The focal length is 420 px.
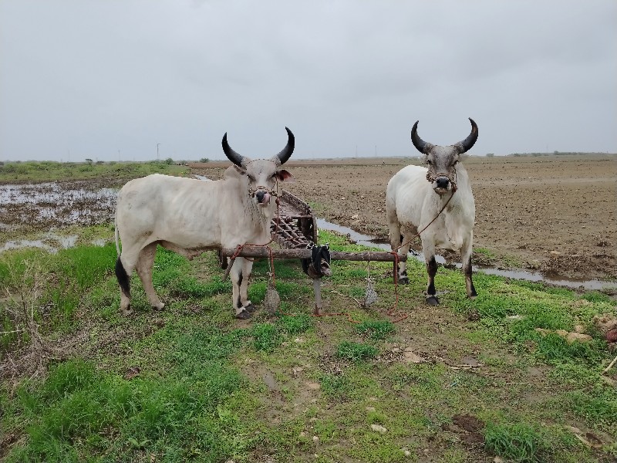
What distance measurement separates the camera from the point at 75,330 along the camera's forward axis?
569cm

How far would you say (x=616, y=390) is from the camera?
12.7ft

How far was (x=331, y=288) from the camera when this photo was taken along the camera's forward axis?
6.99m

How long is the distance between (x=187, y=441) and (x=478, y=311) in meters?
4.12

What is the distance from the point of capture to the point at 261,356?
4.73 m

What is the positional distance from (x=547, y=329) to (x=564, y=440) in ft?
6.69

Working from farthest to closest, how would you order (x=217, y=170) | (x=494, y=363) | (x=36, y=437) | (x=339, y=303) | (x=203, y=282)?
1. (x=217, y=170)
2. (x=203, y=282)
3. (x=339, y=303)
4. (x=494, y=363)
5. (x=36, y=437)

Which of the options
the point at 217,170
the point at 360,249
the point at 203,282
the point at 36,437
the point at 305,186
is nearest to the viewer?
the point at 36,437

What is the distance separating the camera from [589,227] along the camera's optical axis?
38.3 feet

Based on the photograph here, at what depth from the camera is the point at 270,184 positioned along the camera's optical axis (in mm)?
5492

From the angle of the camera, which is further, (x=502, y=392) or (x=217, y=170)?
(x=217, y=170)

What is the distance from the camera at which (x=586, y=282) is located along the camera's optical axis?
766 cm

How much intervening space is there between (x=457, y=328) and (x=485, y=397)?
159cm

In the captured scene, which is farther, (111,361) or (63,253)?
(63,253)

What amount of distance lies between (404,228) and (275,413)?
4644 millimetres

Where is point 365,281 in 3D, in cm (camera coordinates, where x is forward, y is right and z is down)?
(749, 100, 88)

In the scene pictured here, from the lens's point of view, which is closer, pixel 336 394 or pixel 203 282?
pixel 336 394

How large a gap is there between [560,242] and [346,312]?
23.0 feet

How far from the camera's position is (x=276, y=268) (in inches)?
324

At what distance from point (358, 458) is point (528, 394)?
6.05ft

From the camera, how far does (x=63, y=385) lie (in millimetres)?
4102

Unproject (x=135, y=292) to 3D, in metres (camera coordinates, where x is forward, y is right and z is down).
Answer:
(6.93, -2.83, 1.00)

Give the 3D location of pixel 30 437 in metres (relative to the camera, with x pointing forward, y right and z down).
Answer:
(3.51, -2.30, 1.70)
